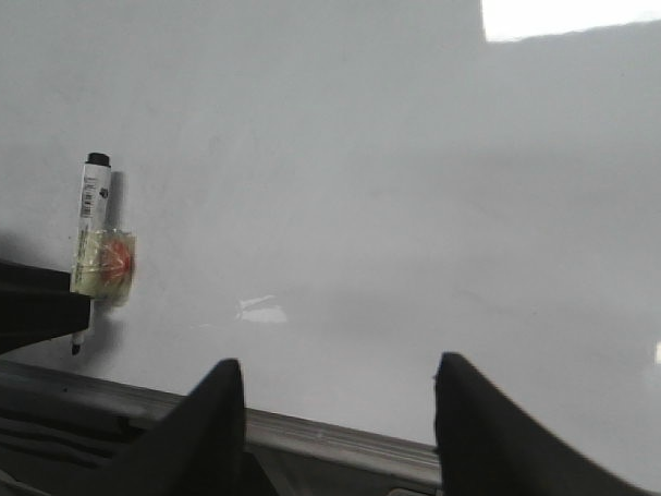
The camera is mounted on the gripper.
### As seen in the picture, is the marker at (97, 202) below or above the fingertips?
above

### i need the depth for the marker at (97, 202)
367mm

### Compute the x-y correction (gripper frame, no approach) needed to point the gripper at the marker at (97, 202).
165mm to the left / 27mm down

